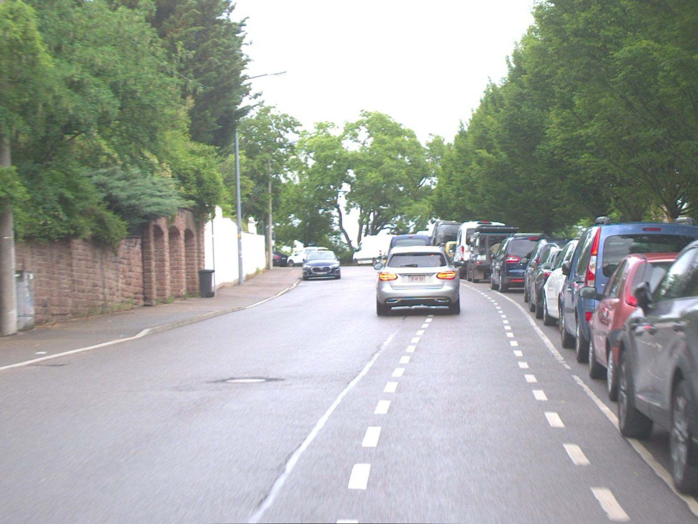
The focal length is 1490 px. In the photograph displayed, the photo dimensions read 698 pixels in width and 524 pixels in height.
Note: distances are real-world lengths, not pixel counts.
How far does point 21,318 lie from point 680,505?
1995 cm

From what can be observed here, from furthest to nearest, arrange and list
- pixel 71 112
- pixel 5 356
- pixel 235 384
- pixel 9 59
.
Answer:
1. pixel 71 112
2. pixel 9 59
3. pixel 5 356
4. pixel 235 384

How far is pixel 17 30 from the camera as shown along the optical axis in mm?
25520

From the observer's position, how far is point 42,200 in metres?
30.0

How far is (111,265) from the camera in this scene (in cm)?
3493

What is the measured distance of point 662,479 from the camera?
9878 millimetres

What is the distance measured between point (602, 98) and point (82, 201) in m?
10.9

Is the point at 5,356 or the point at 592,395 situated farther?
the point at 5,356

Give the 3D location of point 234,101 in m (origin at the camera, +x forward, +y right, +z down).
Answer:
(58.03, -4.43, -6.20)

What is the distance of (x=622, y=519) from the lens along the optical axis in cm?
836

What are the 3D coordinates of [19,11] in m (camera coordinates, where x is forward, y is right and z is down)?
(26.45, -5.85, -4.42)

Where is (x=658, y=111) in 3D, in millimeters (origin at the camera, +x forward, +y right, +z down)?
(23259, 4803, -2324)

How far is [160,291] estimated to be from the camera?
40815mm

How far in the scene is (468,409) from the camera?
44.8 ft

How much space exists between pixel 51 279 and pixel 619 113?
38.4 ft

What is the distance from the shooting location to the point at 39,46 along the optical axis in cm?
2674

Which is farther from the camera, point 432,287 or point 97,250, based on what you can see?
point 97,250

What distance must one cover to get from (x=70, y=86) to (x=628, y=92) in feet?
33.5

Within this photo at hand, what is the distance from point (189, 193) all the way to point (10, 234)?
505 inches

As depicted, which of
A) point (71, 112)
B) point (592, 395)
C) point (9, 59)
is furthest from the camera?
point (71, 112)

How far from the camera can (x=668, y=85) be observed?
22.6 meters

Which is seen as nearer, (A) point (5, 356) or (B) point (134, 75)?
(A) point (5, 356)

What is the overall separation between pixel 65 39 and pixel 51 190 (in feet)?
9.94
